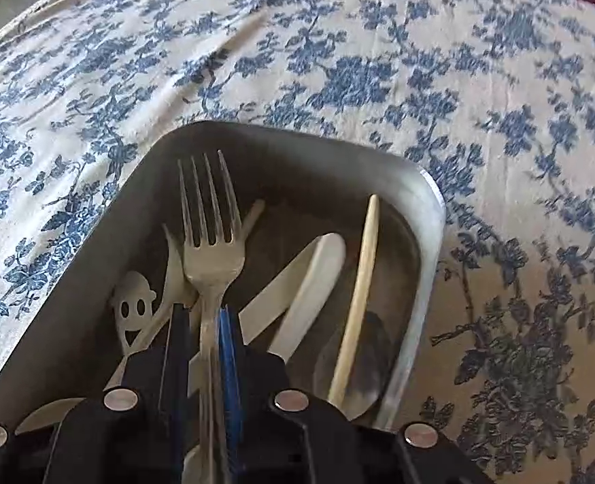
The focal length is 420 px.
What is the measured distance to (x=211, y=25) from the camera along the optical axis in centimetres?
33.3

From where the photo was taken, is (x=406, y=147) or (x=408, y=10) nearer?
(x=406, y=147)

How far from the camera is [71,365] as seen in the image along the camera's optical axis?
0.472 ft

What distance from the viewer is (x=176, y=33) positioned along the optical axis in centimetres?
33.0

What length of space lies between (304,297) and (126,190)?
83 millimetres

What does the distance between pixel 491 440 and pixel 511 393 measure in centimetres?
2.2

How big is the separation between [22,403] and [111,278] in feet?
0.209

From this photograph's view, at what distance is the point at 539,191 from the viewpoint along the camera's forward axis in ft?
0.699

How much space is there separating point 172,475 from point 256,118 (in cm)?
22.4

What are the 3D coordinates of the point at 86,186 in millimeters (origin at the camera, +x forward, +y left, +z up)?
(230, 128, 33)

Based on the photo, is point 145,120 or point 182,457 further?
point 145,120

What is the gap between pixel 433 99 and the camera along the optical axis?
0.847ft

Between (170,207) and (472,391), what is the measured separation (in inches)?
6.12

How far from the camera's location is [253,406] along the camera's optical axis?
0.272ft

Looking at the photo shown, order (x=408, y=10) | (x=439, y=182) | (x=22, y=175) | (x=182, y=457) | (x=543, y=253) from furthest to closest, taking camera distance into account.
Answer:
(x=408, y=10) > (x=22, y=175) > (x=439, y=182) > (x=543, y=253) > (x=182, y=457)

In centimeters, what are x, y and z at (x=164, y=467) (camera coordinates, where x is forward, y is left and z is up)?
(6.5, 2.2, -4.1)

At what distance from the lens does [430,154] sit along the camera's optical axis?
232mm

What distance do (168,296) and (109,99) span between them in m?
0.198

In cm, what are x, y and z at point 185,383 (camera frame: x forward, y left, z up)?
(8.6, 2.3, -3.1)

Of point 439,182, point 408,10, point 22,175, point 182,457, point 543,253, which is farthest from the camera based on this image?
point 408,10

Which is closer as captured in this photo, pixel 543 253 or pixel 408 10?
pixel 543 253

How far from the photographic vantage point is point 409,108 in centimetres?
25.4

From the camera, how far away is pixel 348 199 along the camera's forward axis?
7.16 inches
